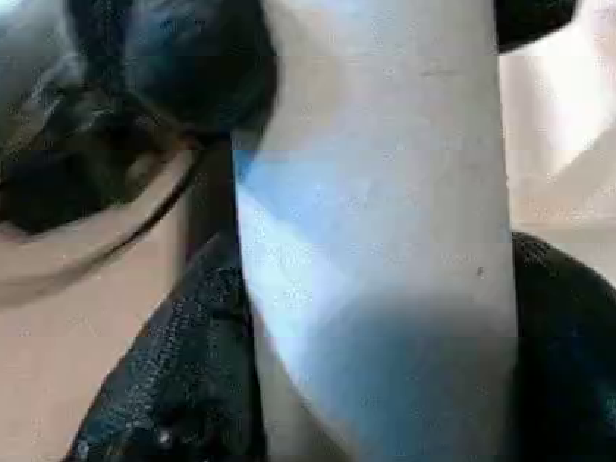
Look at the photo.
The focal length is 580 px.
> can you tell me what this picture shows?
it's a blurry close-up of a long pale tube-like object between black gripper fingers, with a dark cable-like strand and some dark clutter on the left over a pale pinkish-beige background.
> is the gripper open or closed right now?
it's partly open, with its dark fingers spread on either side of something.
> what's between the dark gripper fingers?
a long whitish tube-like thing is between them.
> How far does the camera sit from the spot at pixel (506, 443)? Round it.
~0.08 m
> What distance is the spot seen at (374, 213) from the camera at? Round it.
~0.07 m
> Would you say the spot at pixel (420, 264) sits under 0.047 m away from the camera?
No
